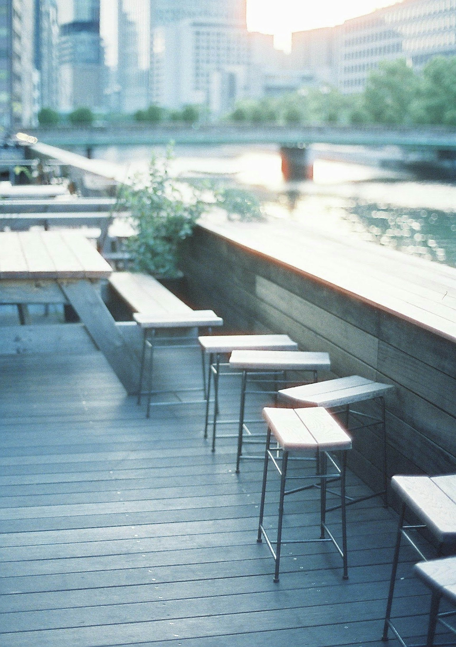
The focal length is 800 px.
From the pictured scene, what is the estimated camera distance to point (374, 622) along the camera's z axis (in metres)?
2.38

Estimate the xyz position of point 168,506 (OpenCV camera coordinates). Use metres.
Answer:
(-0.23, 0.72, 3.17)

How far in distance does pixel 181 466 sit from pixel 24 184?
34.2ft

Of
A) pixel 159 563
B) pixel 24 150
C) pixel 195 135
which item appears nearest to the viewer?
pixel 159 563

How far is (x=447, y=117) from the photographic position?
209ft

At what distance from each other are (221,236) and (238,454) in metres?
2.43

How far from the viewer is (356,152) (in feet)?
218

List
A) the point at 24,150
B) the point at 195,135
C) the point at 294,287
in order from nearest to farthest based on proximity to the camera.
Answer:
1. the point at 294,287
2. the point at 24,150
3. the point at 195,135

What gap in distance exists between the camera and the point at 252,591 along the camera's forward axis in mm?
2535

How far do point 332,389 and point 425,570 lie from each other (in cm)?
144

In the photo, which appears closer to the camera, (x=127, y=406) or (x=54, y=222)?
(x=127, y=406)

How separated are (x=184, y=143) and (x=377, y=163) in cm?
1980

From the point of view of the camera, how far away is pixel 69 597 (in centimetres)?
247

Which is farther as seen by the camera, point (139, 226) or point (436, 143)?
point (436, 143)

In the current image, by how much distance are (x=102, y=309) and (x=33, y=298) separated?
38 centimetres

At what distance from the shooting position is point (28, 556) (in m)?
2.72

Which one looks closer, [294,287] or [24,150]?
[294,287]

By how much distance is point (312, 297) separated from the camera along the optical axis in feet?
13.4

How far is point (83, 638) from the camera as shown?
2250 mm

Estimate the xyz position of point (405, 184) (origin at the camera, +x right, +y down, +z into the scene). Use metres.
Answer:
(8.40, -6.59, 38.00)

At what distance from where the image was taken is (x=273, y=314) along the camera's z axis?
476cm

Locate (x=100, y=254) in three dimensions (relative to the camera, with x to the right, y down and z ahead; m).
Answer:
(-0.93, -0.50, 5.87)

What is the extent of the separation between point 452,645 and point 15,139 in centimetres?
1651
